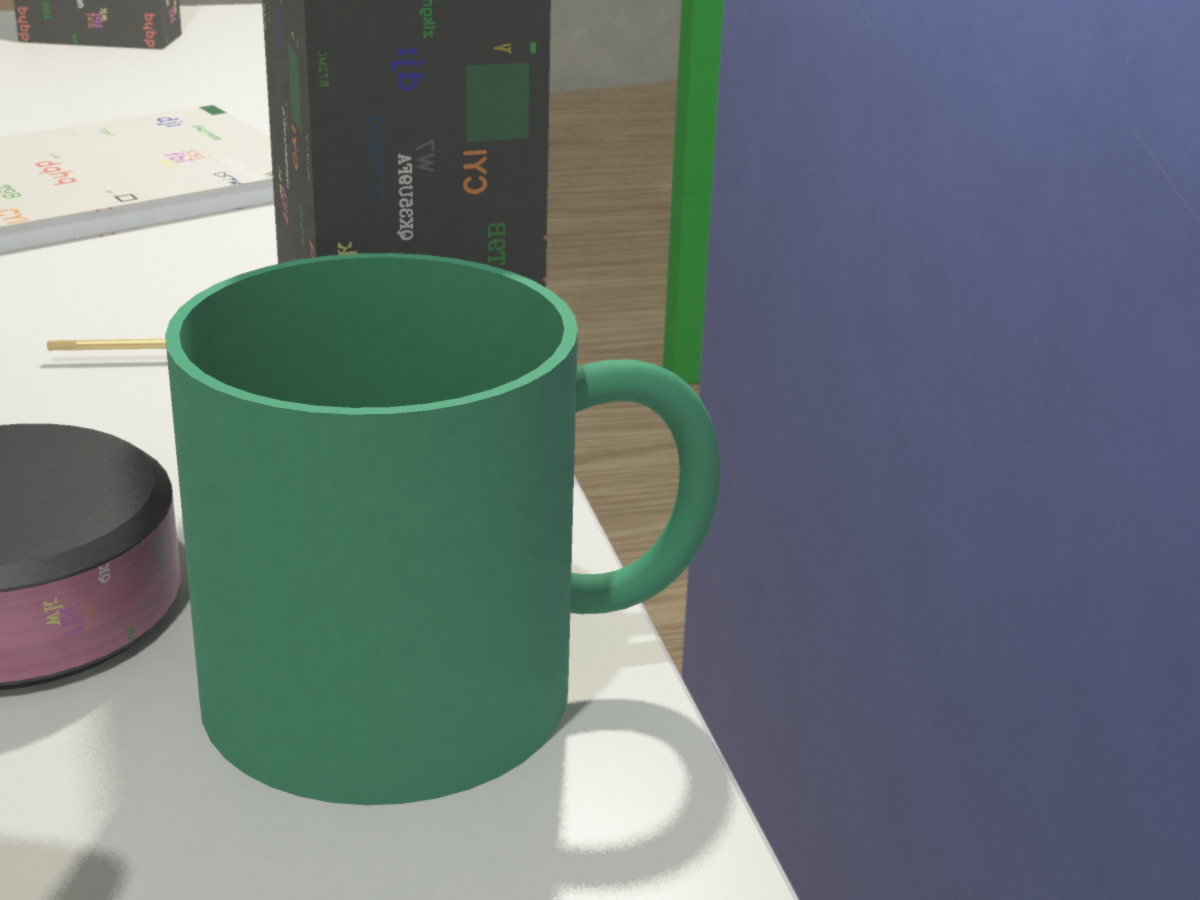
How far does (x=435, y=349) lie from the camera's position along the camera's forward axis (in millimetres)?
423

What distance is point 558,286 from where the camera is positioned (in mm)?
2502

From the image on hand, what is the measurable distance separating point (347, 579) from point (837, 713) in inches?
30.29

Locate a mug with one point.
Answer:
[399,522]

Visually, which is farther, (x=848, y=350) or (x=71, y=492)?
(x=848, y=350)

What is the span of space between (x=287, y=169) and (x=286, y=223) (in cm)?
2.1

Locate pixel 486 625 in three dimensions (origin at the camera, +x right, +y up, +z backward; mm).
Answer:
(-25, -38, -369)

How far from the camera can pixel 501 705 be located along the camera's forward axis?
0.382 metres

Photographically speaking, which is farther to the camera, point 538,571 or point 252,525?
point 538,571

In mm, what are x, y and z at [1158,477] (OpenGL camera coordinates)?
(231, -11, -703)

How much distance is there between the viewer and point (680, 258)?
212.1cm

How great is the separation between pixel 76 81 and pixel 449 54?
0.541 metres

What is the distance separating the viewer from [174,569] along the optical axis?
443mm

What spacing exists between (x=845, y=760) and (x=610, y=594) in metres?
0.697

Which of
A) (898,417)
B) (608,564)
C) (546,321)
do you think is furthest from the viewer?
(898,417)

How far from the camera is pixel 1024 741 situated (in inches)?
33.04

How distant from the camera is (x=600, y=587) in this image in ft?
1.362

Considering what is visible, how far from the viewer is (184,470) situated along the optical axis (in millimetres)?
368
